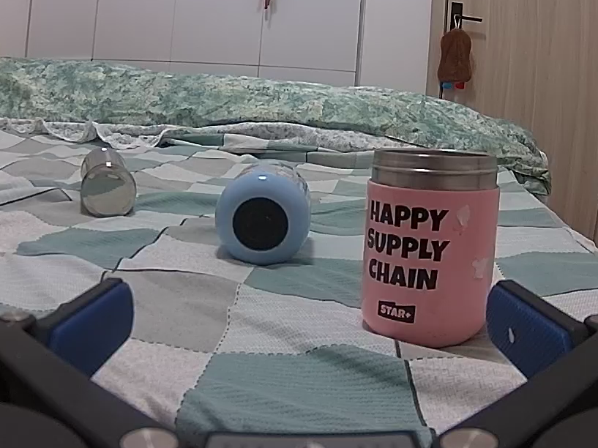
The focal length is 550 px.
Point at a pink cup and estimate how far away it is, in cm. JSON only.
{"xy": [430, 248], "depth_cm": 29.3}
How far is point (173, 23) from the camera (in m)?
2.46
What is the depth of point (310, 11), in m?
2.37
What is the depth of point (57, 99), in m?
1.34
